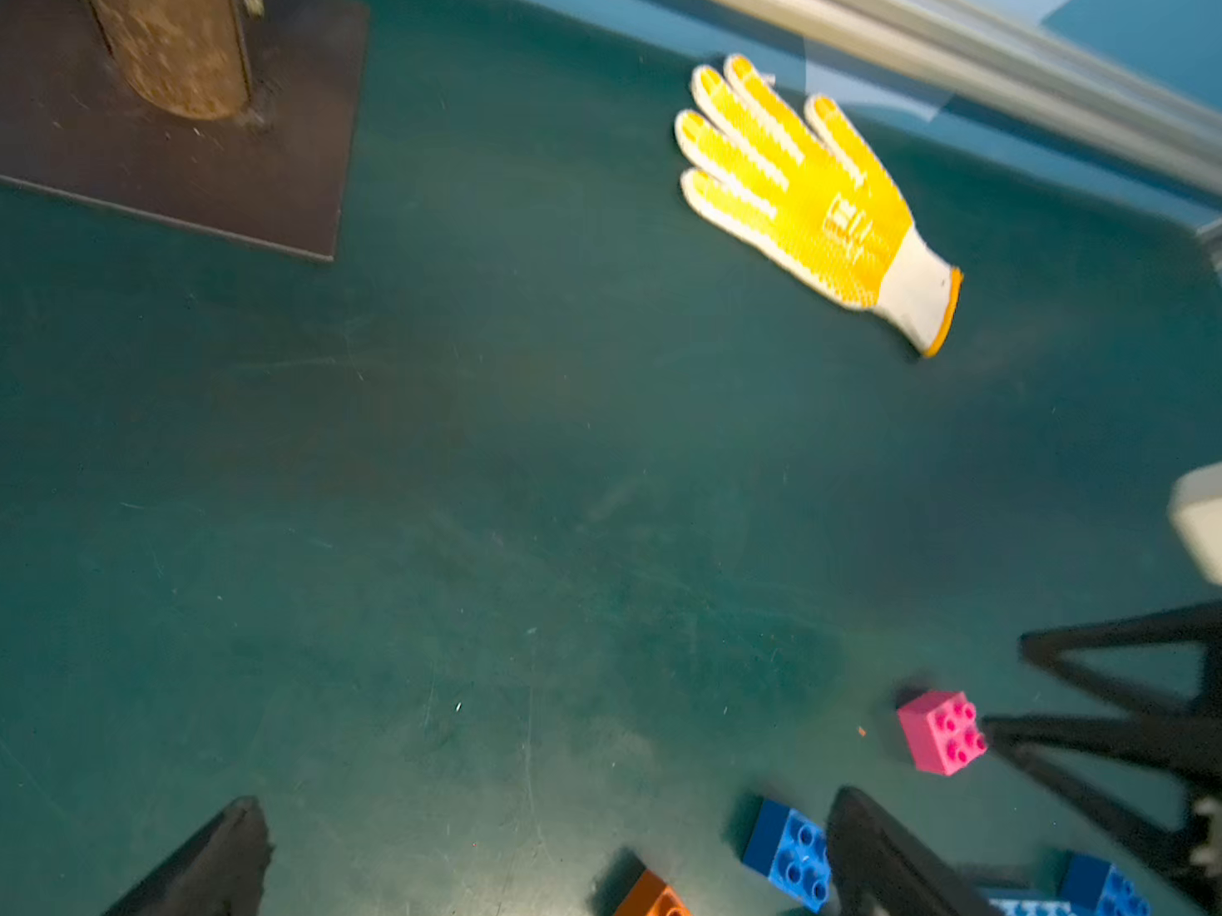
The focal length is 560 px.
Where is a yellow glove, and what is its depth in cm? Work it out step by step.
Position in the image: (792, 186)
Opposite edges: (697, 113), (960, 284)
Apparent span = sqrt((960 - 697)^2 + (284 - 113)^2) = 314 px
Physical span: about 21.2 cm
Distance = focal length * physical span / apparent span = 560 * 21.2 / 314 = 37.8 cm
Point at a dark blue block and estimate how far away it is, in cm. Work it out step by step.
Position in the image: (786, 852)
Opposite edges: (772, 882), (814, 823)
Apparent span = sqrt((814 - 772)^2 + (882 - 823)^2) = 72 px
Physical span: about 3.1 cm
Distance = focal length * physical span / apparent span = 560 * 3.1 / 72 = 24.1 cm
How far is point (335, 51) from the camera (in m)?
0.287
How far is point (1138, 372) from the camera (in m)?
0.459
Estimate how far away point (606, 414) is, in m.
0.292
